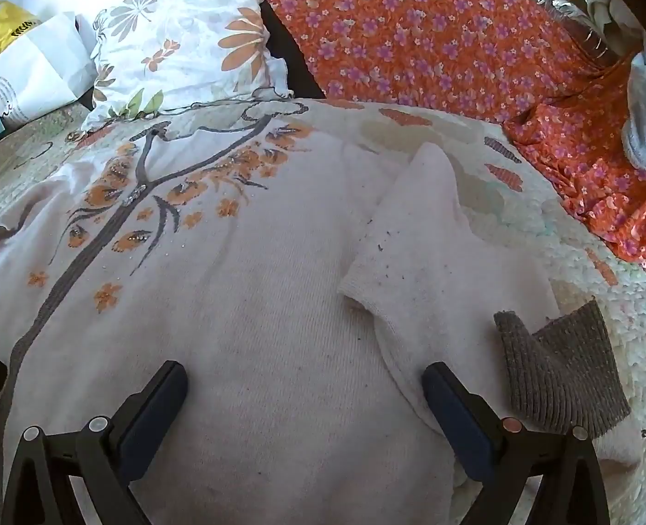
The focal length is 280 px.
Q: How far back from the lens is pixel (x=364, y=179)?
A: about 236 millimeters
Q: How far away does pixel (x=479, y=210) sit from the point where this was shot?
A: about 235 millimeters
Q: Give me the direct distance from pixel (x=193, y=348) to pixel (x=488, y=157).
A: about 418 millimeters
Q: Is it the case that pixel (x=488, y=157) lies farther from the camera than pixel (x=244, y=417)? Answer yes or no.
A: yes
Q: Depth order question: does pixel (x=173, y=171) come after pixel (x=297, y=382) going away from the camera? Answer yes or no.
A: yes
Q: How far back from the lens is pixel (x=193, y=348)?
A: about 108 millimeters
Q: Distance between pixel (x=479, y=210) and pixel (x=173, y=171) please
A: about 285 millimeters
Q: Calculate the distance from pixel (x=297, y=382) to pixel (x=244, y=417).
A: about 25 millimeters
